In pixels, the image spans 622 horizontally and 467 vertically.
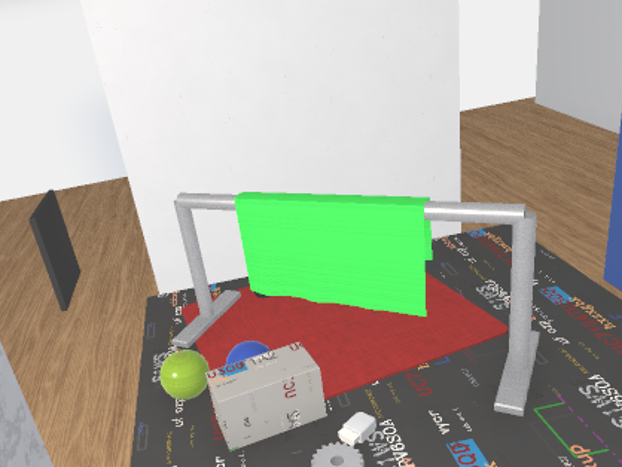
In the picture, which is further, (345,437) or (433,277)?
(433,277)

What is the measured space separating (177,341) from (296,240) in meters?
0.26

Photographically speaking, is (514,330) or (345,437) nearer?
(345,437)

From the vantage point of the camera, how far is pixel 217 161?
120.2 centimetres

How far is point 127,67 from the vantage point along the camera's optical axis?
1.09 metres

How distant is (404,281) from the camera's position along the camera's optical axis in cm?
71.9

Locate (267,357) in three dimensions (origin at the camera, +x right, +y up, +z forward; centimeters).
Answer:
(-5.3, -15.0, 68.8)

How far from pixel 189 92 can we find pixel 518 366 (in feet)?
2.57

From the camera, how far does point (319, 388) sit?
0.67 m

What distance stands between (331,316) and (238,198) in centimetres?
24.7

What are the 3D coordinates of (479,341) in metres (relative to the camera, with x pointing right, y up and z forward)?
(0.227, -0.146, 0.797)

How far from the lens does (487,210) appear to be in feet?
2.14

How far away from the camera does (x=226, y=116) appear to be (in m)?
1.17

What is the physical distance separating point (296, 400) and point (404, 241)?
0.23 metres

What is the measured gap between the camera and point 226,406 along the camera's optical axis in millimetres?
628

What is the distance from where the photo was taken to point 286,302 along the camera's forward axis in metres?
0.95
